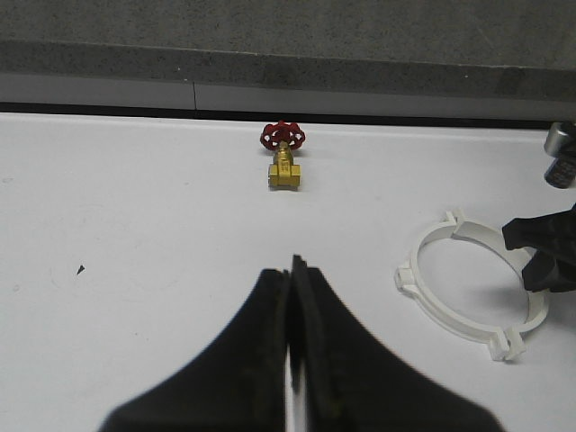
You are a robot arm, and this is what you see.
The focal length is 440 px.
[request] does the surface at 391,336 sit closer to the lens than the surface at 46,162 does
(yes/no)
[reply] yes
[request] I want to know how far the surface at 100,299 is from the camera. Reply in plain English.
[reply] Relative to the camera, the surface at 100,299 sits at a depth of 0.38 m.
[request] Tell me the distance from the viewpoint to the surface at 445,255. Reply in plain English.
[reply] Along the camera's viewing axis, the surface at 445,255 is 0.44 m out.
[request] If you stretched a string from the surface at 380,200 straight to the surface at 100,299, how long would it be? Reply in plain English.
[reply] Between the surface at 380,200 and the surface at 100,299, the distance is 0.30 m.
[request] At what distance from the camera does the surface at 514,199 appear? Reply in plain English.
[reply] Measured from the camera, the surface at 514,199 is 0.51 m away.
